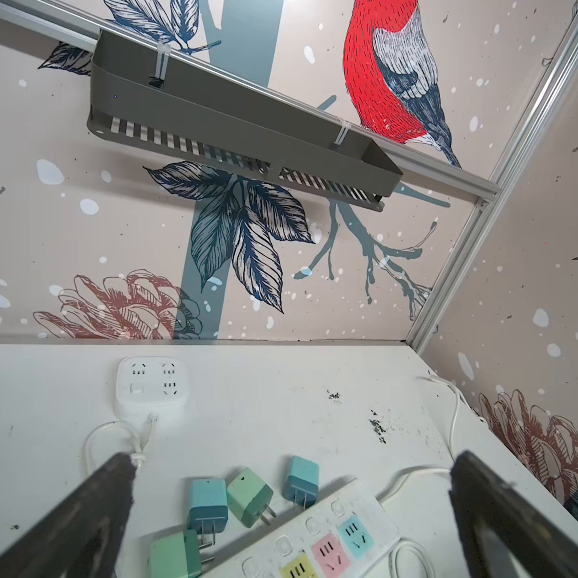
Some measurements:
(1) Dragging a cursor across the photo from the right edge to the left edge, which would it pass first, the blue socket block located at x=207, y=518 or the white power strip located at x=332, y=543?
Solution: The white power strip.
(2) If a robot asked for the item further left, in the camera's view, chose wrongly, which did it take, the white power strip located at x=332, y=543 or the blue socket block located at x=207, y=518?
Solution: The white power strip.
